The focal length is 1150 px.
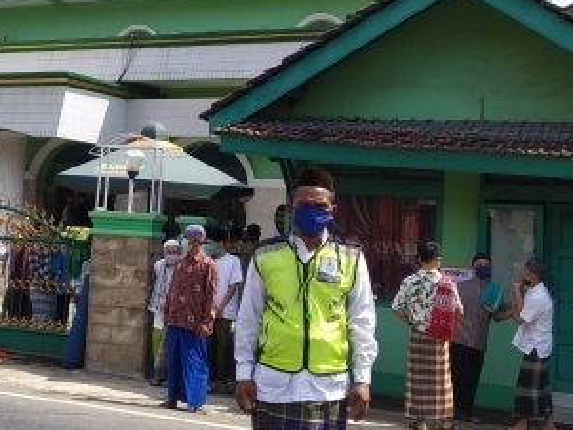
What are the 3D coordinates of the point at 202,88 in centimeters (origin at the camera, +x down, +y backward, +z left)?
(-241, -2176, 159)

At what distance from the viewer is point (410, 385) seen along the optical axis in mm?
10845

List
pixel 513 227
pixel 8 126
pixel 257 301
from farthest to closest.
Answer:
pixel 8 126 → pixel 513 227 → pixel 257 301

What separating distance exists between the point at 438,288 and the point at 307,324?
5888 millimetres

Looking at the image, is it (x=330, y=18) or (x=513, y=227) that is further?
(x=330, y=18)

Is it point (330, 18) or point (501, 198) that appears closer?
point (501, 198)

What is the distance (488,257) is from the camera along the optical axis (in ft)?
39.0

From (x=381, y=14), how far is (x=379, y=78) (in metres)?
0.96

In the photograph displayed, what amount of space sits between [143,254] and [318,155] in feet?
7.40

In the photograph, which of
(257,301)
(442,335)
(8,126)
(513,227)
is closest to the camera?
(257,301)

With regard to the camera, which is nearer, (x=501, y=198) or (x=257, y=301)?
(x=257, y=301)

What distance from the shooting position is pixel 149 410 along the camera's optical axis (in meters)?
10.5

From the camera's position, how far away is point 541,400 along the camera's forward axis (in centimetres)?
1089

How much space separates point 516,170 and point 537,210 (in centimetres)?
117

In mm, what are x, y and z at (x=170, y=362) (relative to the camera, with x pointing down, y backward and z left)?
(1390, -10796, 1093)

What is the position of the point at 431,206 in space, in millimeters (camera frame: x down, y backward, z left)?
(-98, -12876, -1570)

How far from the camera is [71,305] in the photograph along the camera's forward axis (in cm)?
1350

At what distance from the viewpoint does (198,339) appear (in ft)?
35.5

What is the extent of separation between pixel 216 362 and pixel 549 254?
3.66 meters

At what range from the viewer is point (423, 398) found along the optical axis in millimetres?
10727

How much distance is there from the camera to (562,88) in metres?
12.9

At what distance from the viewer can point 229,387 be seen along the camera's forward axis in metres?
12.3

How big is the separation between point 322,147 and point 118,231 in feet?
8.35
